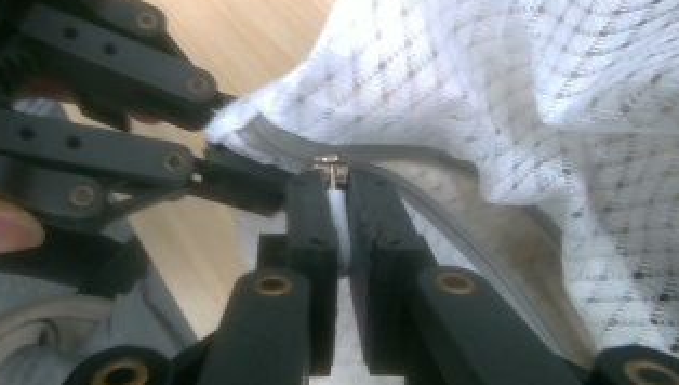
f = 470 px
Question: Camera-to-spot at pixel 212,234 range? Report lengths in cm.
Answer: 20.2 cm

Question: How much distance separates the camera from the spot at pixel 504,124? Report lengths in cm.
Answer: 15.1 cm

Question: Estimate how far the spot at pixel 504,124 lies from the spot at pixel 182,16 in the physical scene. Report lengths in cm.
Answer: 17.2 cm

